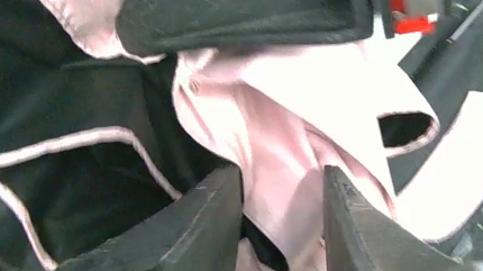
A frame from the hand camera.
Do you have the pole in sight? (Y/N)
N
Please estimate the fingertips' distance from the pink fabric seen at [293, 147]. Answer in cm. Don't guess: give 'not visible' if it isn't shown.
1.3 cm
